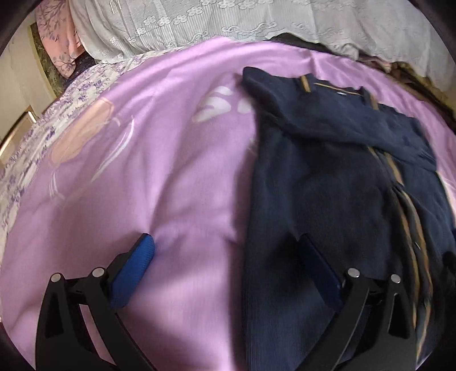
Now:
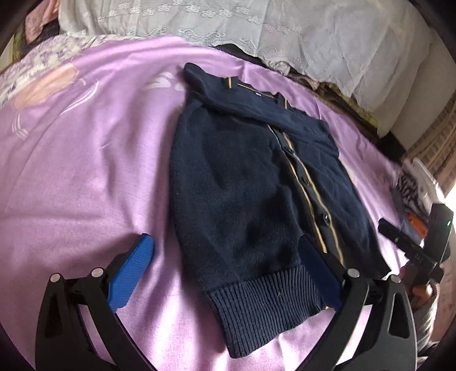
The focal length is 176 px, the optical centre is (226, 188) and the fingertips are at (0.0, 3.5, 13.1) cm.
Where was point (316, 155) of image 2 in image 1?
[422, 182]
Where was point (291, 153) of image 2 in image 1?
[400, 190]
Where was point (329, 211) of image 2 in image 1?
[430, 276]
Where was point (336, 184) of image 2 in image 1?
[440, 223]
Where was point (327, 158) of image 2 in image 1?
[431, 180]
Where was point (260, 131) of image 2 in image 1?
[363, 162]
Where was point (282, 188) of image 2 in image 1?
[393, 261]
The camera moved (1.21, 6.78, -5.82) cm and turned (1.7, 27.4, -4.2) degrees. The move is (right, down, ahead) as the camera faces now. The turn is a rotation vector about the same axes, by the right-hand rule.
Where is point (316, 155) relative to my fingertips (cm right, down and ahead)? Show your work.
Same point in image 1: (422, 182)
Lens distortion: too large to triangulate
Depth: about 27.0 cm
Right of the camera: about 15.5 cm
Down from the camera: about -5.5 cm
From the fingertips = (right, down, depth) - fingertips = (15.5, -5.5, 27.0) - (0.0, 3.5, 13.1) = (15.5, -9.0, 13.9) cm
Between the fingers? no
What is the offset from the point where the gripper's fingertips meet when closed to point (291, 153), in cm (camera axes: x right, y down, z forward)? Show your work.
Same point in image 1: (400, 190)
Lens distortion: too large to triangulate
Depth: about 23.2 cm
Right of the camera: about 9.1 cm
Down from the camera: about -4.9 cm
From the fingertips = (right, down, depth) - fingertips = (9.1, -4.9, 23.2) - (0.0, 3.5, 13.1) = (9.1, -8.4, 10.1) cm
Between the fingers? no
